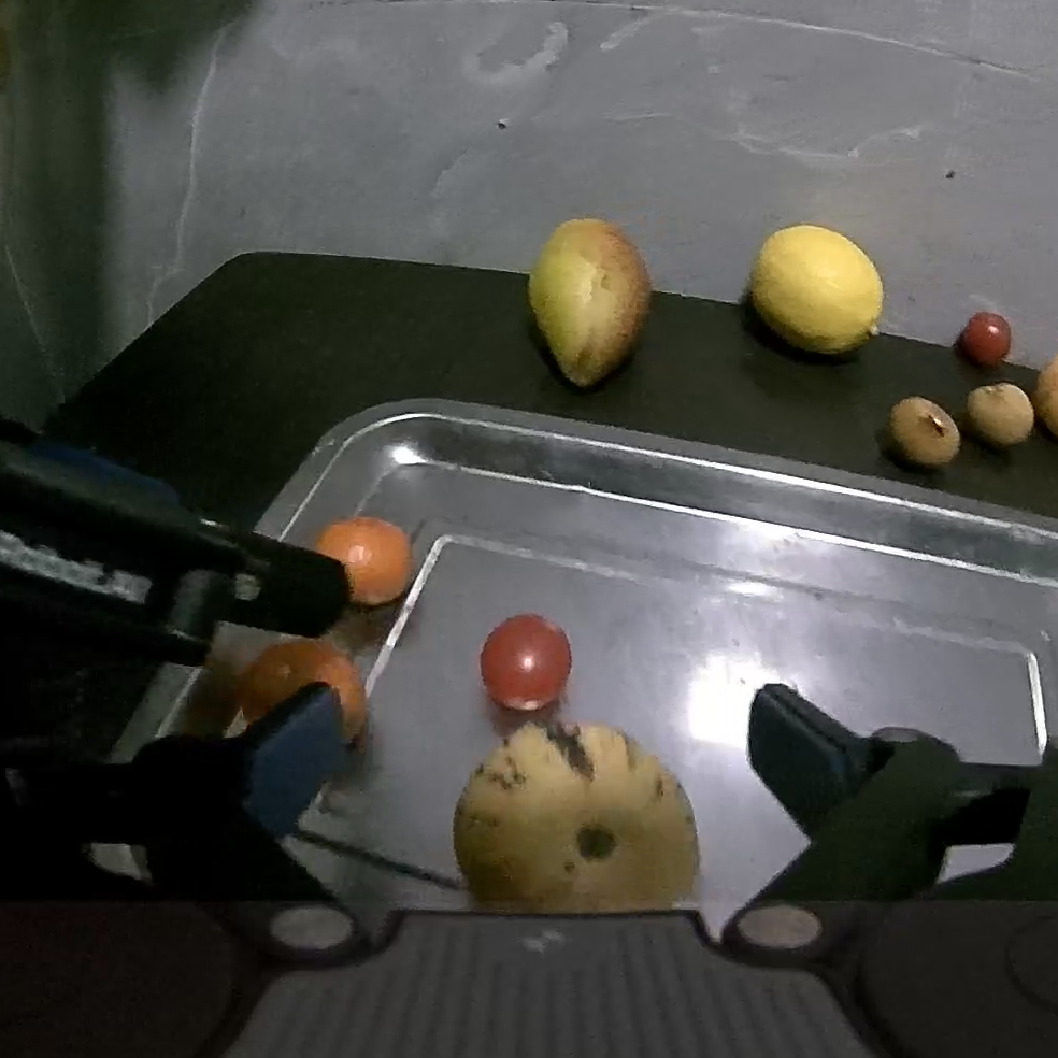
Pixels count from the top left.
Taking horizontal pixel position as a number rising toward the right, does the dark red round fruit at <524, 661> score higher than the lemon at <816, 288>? No.
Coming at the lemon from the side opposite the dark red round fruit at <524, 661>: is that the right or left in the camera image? Right.
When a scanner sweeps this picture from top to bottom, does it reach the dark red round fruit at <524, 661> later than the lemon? Yes.
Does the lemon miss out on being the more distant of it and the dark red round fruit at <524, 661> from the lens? No.
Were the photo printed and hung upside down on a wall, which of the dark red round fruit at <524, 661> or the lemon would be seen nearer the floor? The lemon.
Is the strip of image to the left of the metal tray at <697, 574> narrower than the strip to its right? No.
